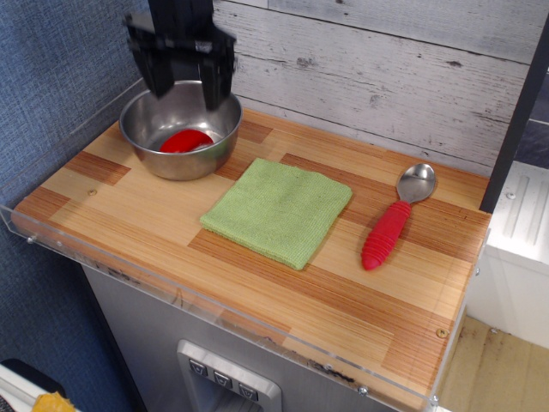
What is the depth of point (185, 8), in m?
0.388
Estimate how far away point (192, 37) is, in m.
0.400
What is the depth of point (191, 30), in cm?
40.4
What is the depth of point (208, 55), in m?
0.407
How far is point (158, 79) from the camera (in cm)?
45.1
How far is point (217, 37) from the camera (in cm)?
39.8
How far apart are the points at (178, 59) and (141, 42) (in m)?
0.034
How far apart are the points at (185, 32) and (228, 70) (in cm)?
4.3
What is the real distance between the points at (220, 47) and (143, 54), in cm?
6.6
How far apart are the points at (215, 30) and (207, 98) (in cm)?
5.5
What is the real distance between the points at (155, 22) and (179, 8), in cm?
2.8
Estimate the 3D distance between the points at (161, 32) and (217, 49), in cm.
4.5
